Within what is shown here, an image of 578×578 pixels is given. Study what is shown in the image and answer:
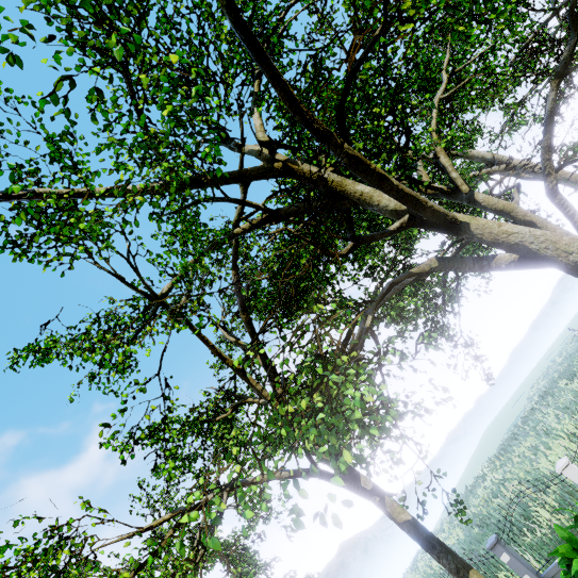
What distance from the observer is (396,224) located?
23.8 feet

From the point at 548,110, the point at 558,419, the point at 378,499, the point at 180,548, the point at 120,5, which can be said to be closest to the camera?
the point at 180,548

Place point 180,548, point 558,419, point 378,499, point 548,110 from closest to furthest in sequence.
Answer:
1. point 180,548
2. point 548,110
3. point 378,499
4. point 558,419

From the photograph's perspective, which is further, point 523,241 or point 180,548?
point 523,241

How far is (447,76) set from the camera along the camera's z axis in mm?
13429

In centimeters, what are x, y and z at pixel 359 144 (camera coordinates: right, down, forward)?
(202, -415, 1024)

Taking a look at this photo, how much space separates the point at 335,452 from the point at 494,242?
4.69 metres

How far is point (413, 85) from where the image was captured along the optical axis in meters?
9.80

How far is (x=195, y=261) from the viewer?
10183 millimetres

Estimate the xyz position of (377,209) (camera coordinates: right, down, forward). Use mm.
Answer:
(1962, -1753, 7835)

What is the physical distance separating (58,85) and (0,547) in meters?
9.60

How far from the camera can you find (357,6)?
7321 millimetres

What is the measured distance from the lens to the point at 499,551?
10.1 meters

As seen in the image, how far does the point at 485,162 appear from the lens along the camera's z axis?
2658 cm

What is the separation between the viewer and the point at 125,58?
757 cm

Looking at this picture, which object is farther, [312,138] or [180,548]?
[312,138]

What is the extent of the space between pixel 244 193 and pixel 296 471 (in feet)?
30.5

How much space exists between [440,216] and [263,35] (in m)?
8.15

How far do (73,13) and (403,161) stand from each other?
8562 millimetres

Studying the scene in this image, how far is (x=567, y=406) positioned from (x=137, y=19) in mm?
30458

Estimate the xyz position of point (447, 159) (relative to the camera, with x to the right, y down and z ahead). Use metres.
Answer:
(5.19, -4.21, 11.69)

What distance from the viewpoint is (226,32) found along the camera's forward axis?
9.20 metres

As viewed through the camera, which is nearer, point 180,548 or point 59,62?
point 180,548
